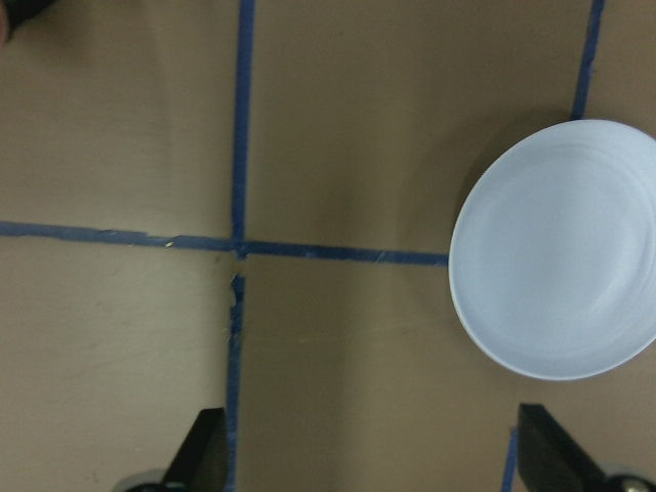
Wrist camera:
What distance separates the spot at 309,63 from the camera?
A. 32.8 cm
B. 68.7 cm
A
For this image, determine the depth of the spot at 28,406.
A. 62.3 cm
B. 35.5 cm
B
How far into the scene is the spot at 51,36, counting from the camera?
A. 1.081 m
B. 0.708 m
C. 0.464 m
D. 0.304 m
D
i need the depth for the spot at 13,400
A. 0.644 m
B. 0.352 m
B
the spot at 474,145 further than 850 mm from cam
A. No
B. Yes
A
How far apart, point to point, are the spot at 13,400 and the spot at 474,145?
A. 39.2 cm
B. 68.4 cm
A
